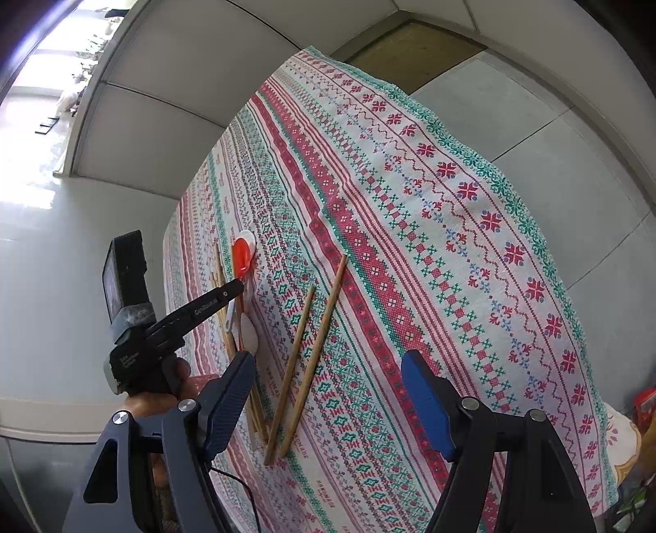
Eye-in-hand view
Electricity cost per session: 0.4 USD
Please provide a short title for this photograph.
Grippers Above a Utensil-Strewn Table
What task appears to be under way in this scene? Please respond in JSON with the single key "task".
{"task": "handling chopsticks and spoons on a table with grippers"}
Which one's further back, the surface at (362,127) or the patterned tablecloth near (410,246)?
surface at (362,127)
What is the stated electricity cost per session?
The stated electricity cost per session is 0.4 USD.
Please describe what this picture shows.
A wide-angle view shows a table covered with a red, green and white patterned cloth, on which chopsticks and spoons lie, with black gripper devices reaching in from the lower edge.
